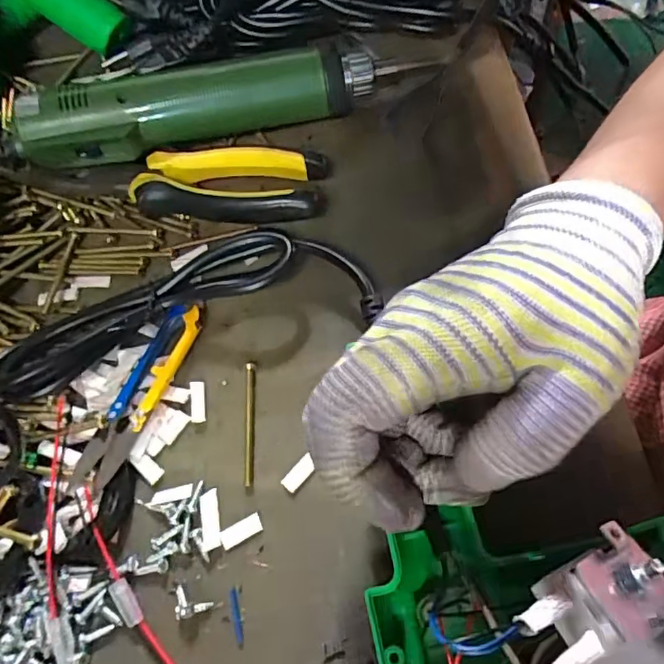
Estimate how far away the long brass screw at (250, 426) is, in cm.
25.1
